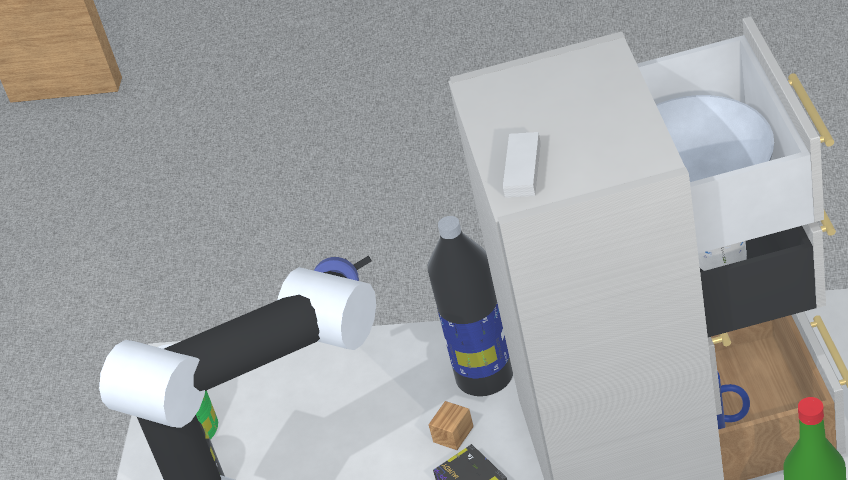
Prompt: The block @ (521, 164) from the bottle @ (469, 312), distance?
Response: The distance is about 0.51 m.

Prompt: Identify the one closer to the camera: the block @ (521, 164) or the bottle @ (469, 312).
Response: The block sits closer.

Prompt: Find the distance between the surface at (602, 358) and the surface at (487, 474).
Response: Around 0.38 m.

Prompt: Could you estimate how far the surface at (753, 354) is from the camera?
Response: Somewhere near 2.71 m.

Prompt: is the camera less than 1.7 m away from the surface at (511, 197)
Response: No

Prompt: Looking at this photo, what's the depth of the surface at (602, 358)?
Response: The depth is 2.31 m.

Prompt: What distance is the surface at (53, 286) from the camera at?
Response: Approximately 4.19 m.

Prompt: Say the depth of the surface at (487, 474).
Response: I'd estimate 2.62 m.

